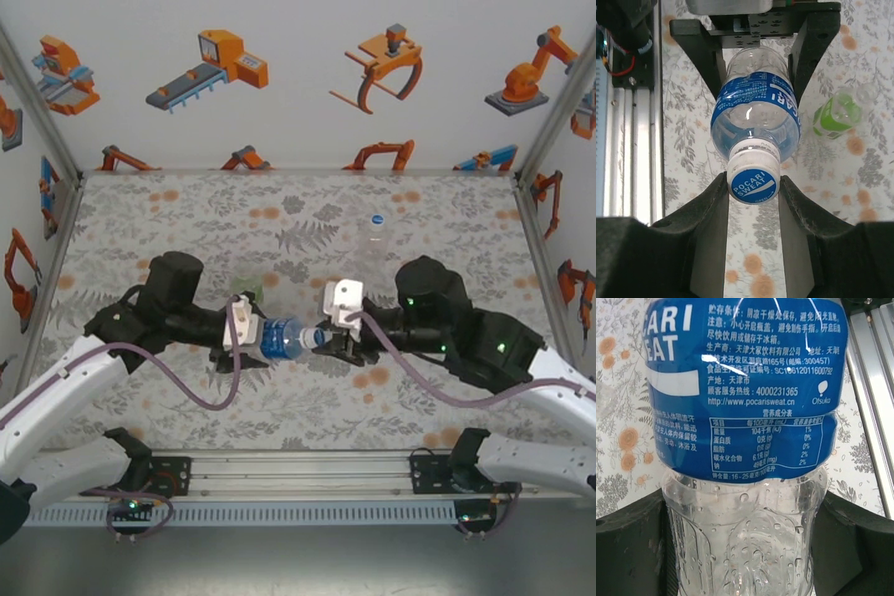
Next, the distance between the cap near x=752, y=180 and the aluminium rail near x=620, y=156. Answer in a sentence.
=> Between the cap near x=752, y=180 and the aluminium rail near x=620, y=156, the distance is 36.3 centimetres.
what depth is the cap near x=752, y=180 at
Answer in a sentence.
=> From the viewpoint of this photo, the cap near x=752, y=180 is 12.9 centimetres away.
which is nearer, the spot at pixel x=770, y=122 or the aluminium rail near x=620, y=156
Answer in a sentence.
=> Between the aluminium rail near x=620, y=156 and the spot at pixel x=770, y=122, the nearer to the camera turns out to be the spot at pixel x=770, y=122.
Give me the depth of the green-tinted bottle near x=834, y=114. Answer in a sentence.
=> The distance between the camera and the green-tinted bottle near x=834, y=114 comes out to 39.5 centimetres.
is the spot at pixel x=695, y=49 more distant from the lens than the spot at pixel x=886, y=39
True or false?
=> False
